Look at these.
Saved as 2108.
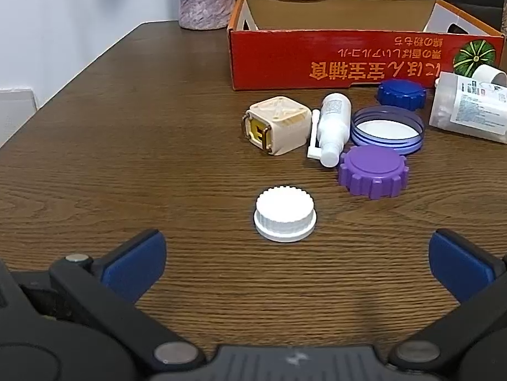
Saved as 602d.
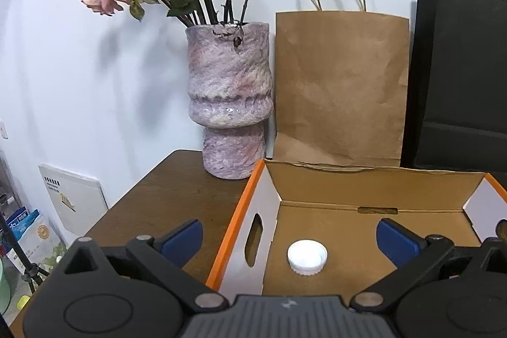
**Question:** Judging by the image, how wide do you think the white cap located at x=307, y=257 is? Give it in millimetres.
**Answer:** 42 mm

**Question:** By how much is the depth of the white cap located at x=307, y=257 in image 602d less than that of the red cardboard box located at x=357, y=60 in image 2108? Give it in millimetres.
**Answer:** 187 mm

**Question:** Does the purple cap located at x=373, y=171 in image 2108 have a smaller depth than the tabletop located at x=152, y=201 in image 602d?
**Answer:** yes

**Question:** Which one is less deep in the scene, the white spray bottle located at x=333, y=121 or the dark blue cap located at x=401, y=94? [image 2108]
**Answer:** the white spray bottle

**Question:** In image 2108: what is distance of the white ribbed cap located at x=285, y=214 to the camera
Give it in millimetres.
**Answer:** 261 mm

